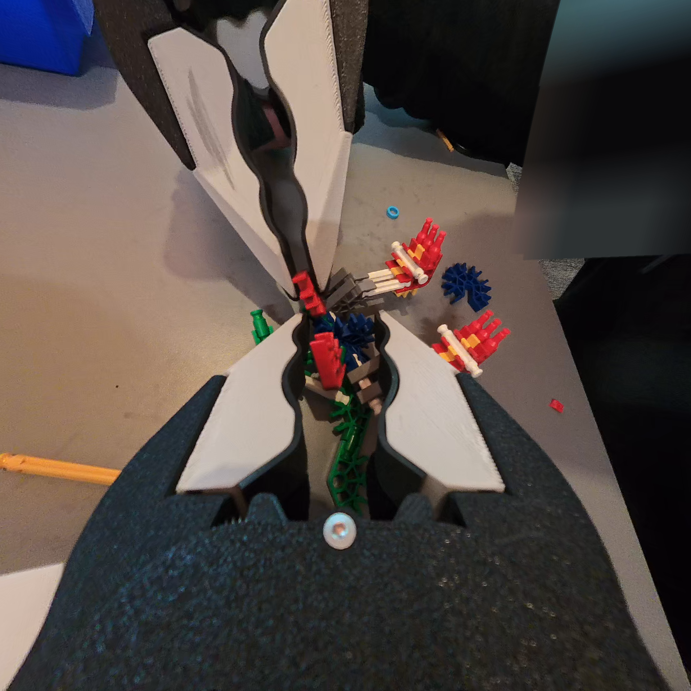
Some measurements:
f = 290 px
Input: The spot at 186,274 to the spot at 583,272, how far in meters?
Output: 0.351 meters
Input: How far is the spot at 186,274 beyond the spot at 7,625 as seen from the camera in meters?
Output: 0.115 meters
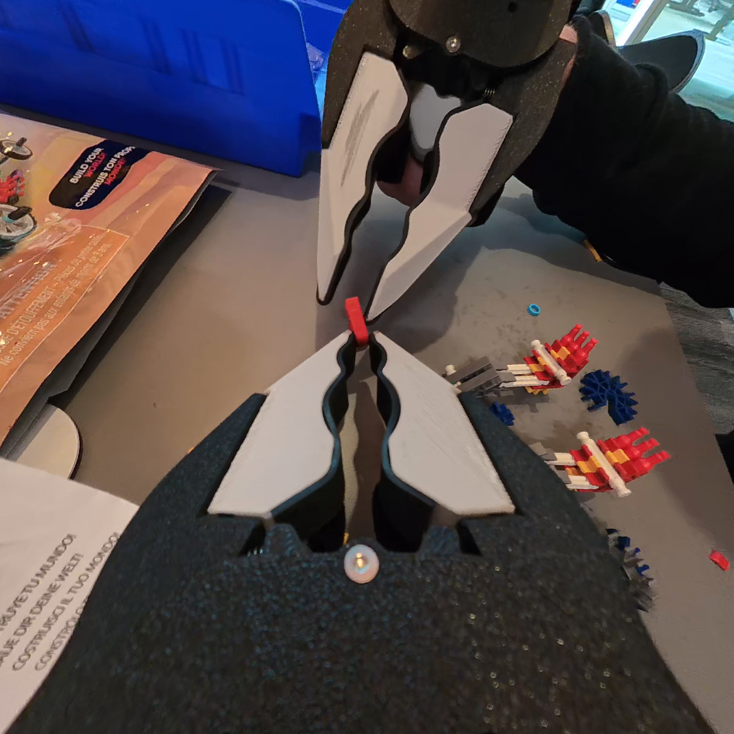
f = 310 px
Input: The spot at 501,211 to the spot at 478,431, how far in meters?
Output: 0.283 meters
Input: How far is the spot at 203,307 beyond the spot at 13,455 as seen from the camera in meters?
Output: 0.054 meters
